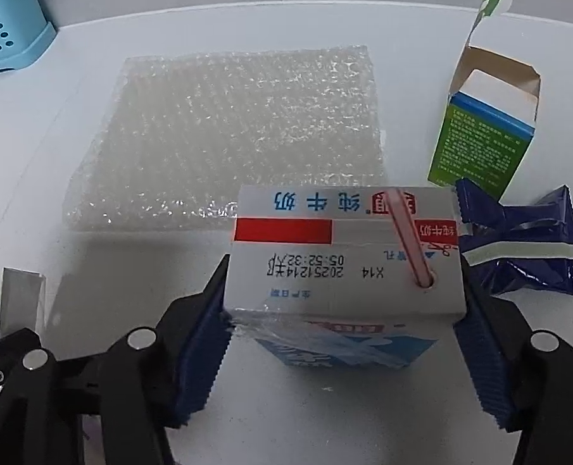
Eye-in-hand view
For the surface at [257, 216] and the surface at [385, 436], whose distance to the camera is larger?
The surface at [385, 436].
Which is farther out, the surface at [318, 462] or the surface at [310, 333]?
The surface at [318, 462].
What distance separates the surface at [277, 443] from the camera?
Around 0.175 metres.
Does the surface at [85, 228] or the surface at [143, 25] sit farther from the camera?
The surface at [143, 25].
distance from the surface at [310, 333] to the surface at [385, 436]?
Around 0.100 metres.
